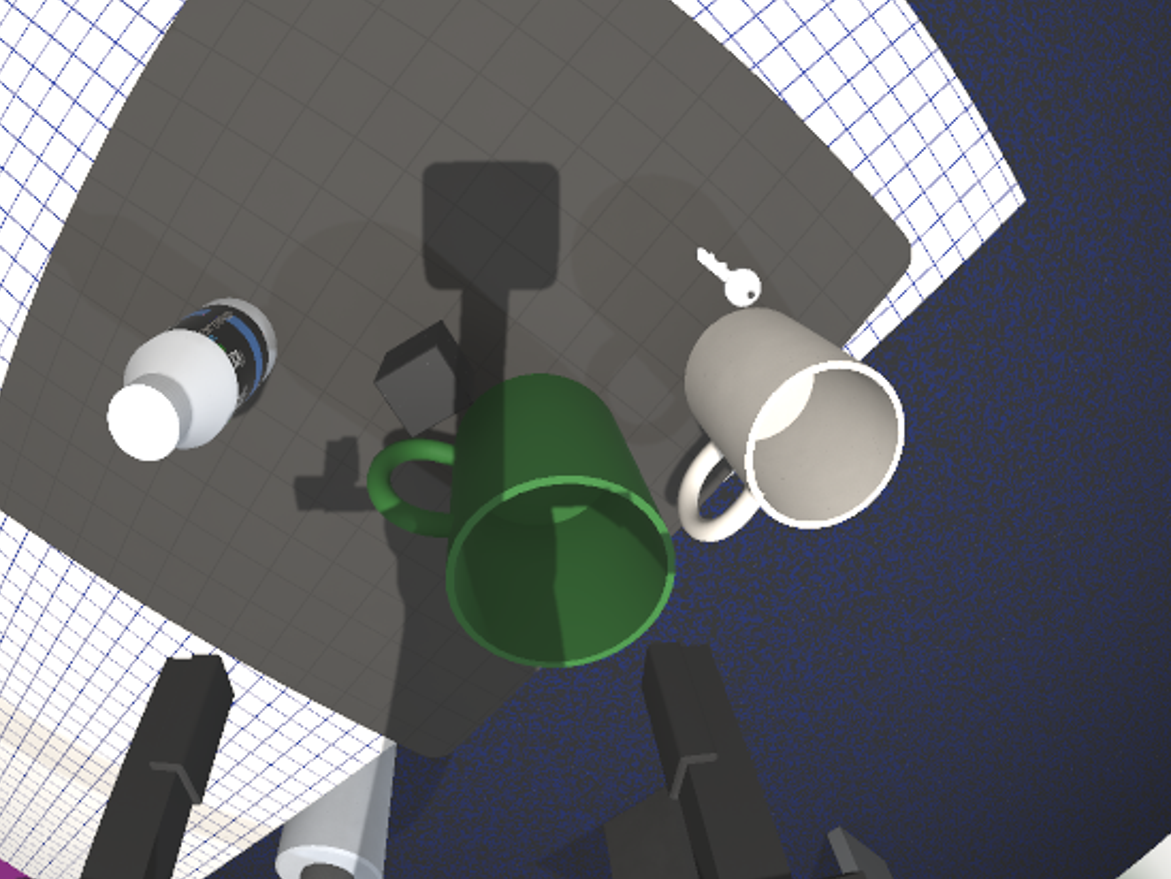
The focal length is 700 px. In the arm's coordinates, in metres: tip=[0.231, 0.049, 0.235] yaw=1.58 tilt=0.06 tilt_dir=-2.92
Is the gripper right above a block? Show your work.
Block: pixel (425, 378)
Going straight down, the gripper lands at: (455, 378)
Gap right in the picture ≈ -0.012 m
Gap up in the picture ≈ 0.000 m
Picture right, in the arm's axes = (cos(yaw), sin(yaw)) = (cos(1.58), sin(1.58)) = (-0.009, 1.000)
Picture up, in the arm's axes = (-sin(yaw), cos(yaw)) = (-1.000, -0.009)
Move = gap right × picture right + gap up × picture up = -0.012 × (-0.009, 1.000) + 0.000 × (-1.000, -0.009) = (0.000, -0.012) m
Goal = tip + move = (0.231, 0.049) + (0.000, -0.012) = (0.231, 0.037) m
Distance to move = √(0.000² + (-0.012)²) = 0.012 m
Lined up (within 0.02 m)? 0.012 < 0.02, so yes
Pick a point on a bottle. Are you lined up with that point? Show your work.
Bottle: pixel (193, 378)
Going straight down, the gripper lands at: (455, 378)
Gap right in the picture ≈ -0.098 m
Gap up in the picture ≈ 0.018 m
Picture right, in the arm's axes = (cos(yaw), sin(yaw)) = (cos(1.58), sin(1.58)) = (-0.009, 1.000)
Picture up, in the arm's axes = (-sin(yaw), cos(yaw)) = (-1.000, -0.009)
Move = gap right × picture right + gap up × picture up = -0.098 × (-0.009, 1.000) + 0.018 × (-1.000, -0.009) = (-0.017, -0.098) m
Goal = tip + move = (0.231, 0.049) + (-0.017, -0.098) = (0.214, -0.049) m
Distance to move = √((-0.017)² + (-0.098)²) = 0.099 m
Lined up (within 0.02 m)? 0.099 ≥ 0.02, so no
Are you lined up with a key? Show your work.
Key: pixel (732, 280)
Going straight down, the gripper lands at: (455, 378)
Gap right in the picture ≈ 0.132 m
Gap up in the picture ≈ 0.035 m
Picture right, in the arm's axes = (cos(yaw), sin(yaw)) = (cos(1.58), sin(1.58)) = (-0.009, 1.000)
Picture up, in the arm's axes = (-sin(yaw), cos(yaw)) = (-1.000, -0.009)
Move = gap right × picture right + gap up × picture up = 0.132 × (-0.009, 1.000) + 0.035 × (-1.000, -0.009) = (-0.036, 0.132) m
Goal = tip + move = (0.231, 0.049) + (-0.036, 0.132) = (0.195, 0.181) m
Distance to move = √((-0.036)² + 0.132²) = 0.137 m
Lined up (within 0.02 m)? 0.137 ≥ 0.02, so no
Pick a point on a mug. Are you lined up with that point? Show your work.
Mug: pixel (540, 542)
Going straight down, the gripper lands at: (455, 378)
Gap right in the picture ≈ 0.038 m
Gap up in the picture ≈ -0.096 m
Picture right, in the arm's axes = (cos(yaw), sin(yaw)) = (cos(1.58), sin(1.58)) = (-0.009, 1.000)
Picture up, in the arm's axes = (-sin(yaw), cos(yaw)) = (-1.000, -0.009)
Move = gap right × picture right + gap up × picture up = 0.038 × (-0.009, 1.000) + (-0.096) × (-1.000, -0.009) = (0.096, 0.039) m
Goal = tip + move = (0.231, 0.049) + (0.096, 0.039) = (0.327, 0.088) m
Distance to move = √(0.096² + 0.039²) = 0.104 m
Lined up (within 0.02 m)? 0.104 ≥ 0.02, so no
